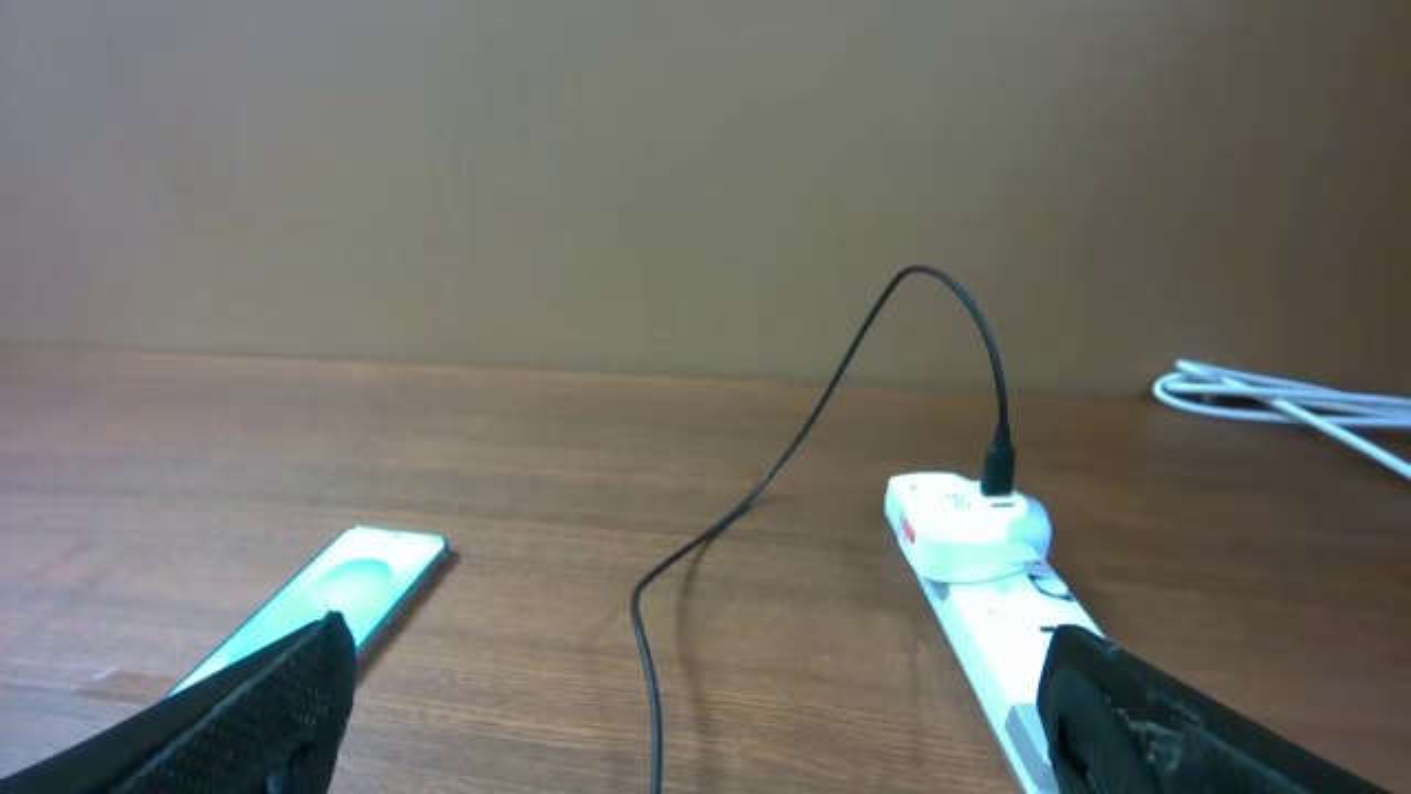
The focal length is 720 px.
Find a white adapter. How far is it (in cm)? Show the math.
Location: (973, 537)
Edges: (952, 645), (1065, 589)
Span in the image = √((1065 - 952)² + (645 - 589)²) = 126 px
Actual span ≈ 6.4 cm
Distance from the camera = focal length × actual span / span in the image = 720 × 6.4 / 126 = 36.6 cm
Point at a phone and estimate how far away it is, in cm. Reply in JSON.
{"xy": [364, 576], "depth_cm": 38.3}
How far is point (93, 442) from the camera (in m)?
0.538
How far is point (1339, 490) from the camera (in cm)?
47.7
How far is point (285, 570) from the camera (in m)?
0.400
